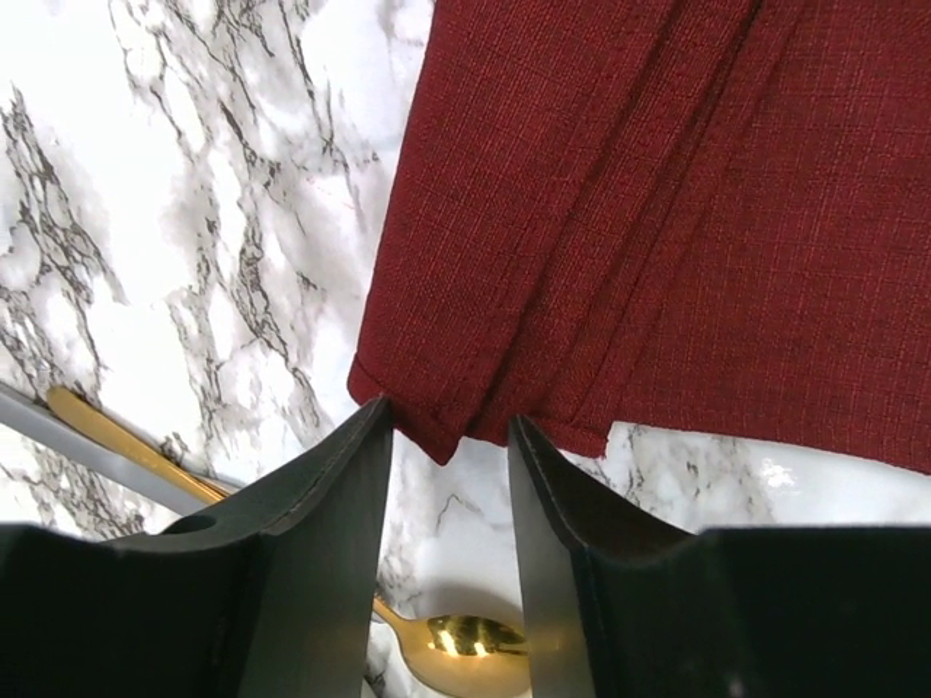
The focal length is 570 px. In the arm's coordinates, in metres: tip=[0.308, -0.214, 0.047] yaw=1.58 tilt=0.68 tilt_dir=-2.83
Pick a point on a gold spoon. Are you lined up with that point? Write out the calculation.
Gold spoon: pixel (460, 655)
Going straight down, the gripper lands at: (450, 420)
Error right in the picture ≈ -0.004 m
Error up in the picture ≈ -0.095 m
Picture right, in the arm's axes = (cos(yaw), sin(yaw)) = (cos(1.58), sin(1.58)) = (-0.009, 1.000)
Picture up, in the arm's axes = (-sin(yaw), cos(yaw)) = (-1.000, -0.009)
Move = error right * picture right + error up * picture up = -0.004 * (-0.009, 1.000) + (-0.095) * (-1.000, -0.009) = (0.095, -0.003) m
New position = tip + move = (0.308, -0.214) + (0.095, -0.003) = (0.403, -0.217) m
Length of the move = sqrt(0.095^2 + (-0.003)^2) = 0.095 m
Lined up (within 0.02 m)? 0.095 >= 0.02, so no
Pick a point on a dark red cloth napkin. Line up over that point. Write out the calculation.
Dark red cloth napkin: pixel (661, 210)
Going straight down, the gripper lands at: (450, 420)
Error right in the picture ≈ 0.052 m
Error up in the picture ≈ 0.056 m
Picture right, in the arm's axes = (cos(yaw), sin(yaw)) = (cos(1.58), sin(1.58)) = (-0.009, 1.000)
Picture up, in the arm's axes = (-sin(yaw), cos(yaw)) = (-1.000, -0.009)
Move = error right * picture right + error up * picture up = 0.052 * (-0.009, 1.000) + 0.056 * (-1.000, -0.009) = (-0.056, 0.051) m
New position = tip + move = (0.308, -0.214) + (-0.056, 0.051) = (0.252, -0.163) m
Length of the move = sqrt((-0.056)^2 + 0.051^2) = 0.076 m
Lined up already (within 0.02 m)? 0.076 >= 0.02, so no
